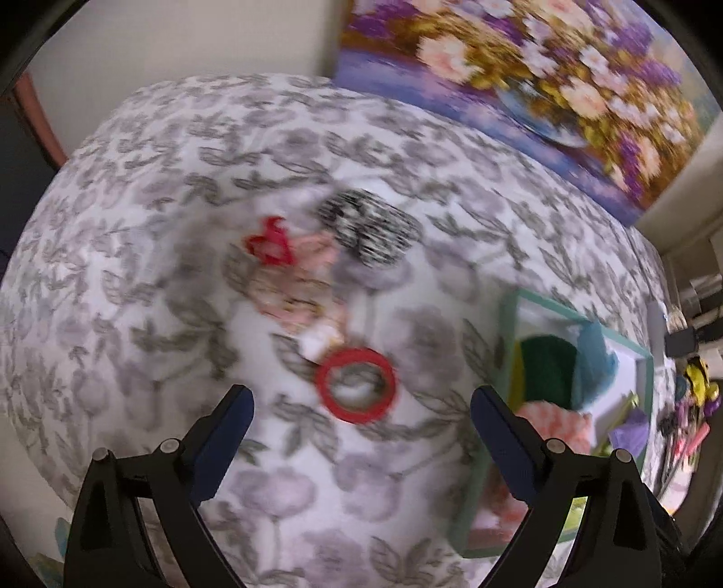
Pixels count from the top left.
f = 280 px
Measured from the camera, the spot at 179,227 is 211 millimetres away.
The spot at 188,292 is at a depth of 202 millimetres.
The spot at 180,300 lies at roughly 199 millimetres from the camera.
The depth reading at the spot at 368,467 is 180 millimetres.
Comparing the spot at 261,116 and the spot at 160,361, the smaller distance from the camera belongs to the spot at 160,361.
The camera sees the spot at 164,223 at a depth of 213 millimetres.
